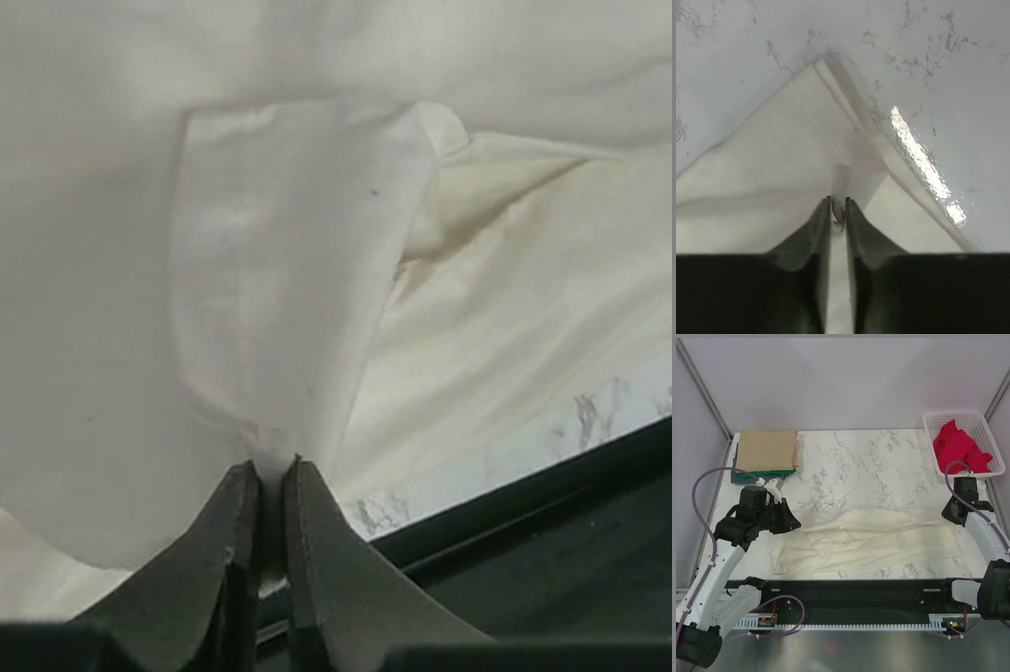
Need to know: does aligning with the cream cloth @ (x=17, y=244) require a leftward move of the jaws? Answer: yes
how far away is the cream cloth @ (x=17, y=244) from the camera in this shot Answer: 27.4 cm
